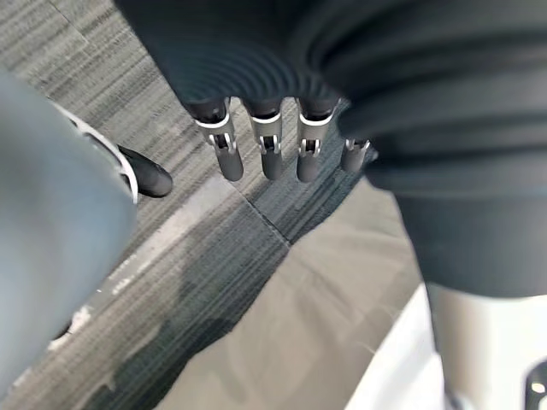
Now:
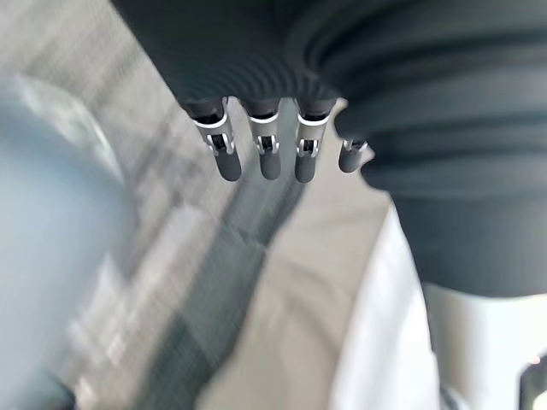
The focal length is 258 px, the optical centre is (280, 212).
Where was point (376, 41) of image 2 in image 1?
on the gripper
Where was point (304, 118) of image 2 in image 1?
on the gripper
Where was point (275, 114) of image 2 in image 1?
on the gripper
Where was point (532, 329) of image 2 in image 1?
on the gripper
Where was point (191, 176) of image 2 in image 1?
hidden
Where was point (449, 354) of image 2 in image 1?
on the gripper
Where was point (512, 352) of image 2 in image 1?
on the gripper
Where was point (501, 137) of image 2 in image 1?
on the gripper
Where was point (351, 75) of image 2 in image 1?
on the gripper
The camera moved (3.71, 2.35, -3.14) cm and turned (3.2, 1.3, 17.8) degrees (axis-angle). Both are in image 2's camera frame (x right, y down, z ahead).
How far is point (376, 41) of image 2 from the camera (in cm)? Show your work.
In image 1: it moves with the camera, so can't triangulate
Estimated depth ≈ 4.9 cm
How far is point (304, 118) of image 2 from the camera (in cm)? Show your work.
In image 1: it moves with the camera, so can't triangulate
Estimated depth ≈ 13.2 cm
